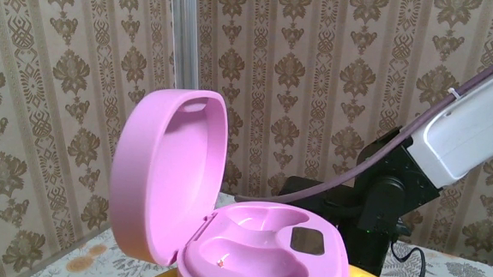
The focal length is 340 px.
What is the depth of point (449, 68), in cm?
57.4
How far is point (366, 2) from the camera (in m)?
0.598
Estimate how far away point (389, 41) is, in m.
0.602
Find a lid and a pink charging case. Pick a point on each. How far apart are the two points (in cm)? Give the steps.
Lid: at (169, 160), depth ≈ 10.0 cm
Pink charging case: at (264, 267), depth ≈ 8.5 cm
Gap in the image plane ≈ 3.9 cm
Depth gap = 10.0 - 8.5 = 1.5 cm
Total distance = √(gap in the image plane² + depth gap²) = √(3.9² + 1.5²) = 4.2 cm
